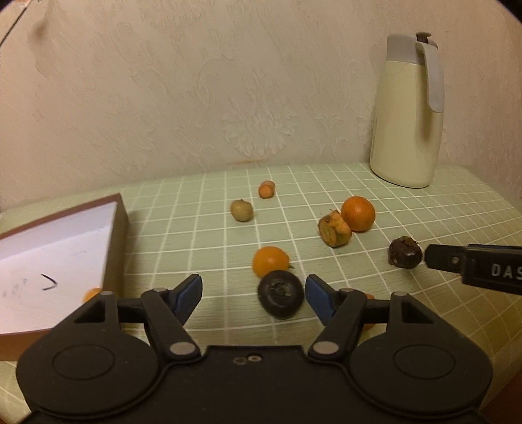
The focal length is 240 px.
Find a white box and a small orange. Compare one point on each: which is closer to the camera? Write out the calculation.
White box: pixel (54, 258), depth ≈ 24.5 cm
Small orange: pixel (270, 260), depth ≈ 20.6 cm
Compare the depths: 20.6 < 24.5
Closer: small orange
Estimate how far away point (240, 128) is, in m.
0.418
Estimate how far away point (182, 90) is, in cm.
36.5
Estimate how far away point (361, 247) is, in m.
0.249
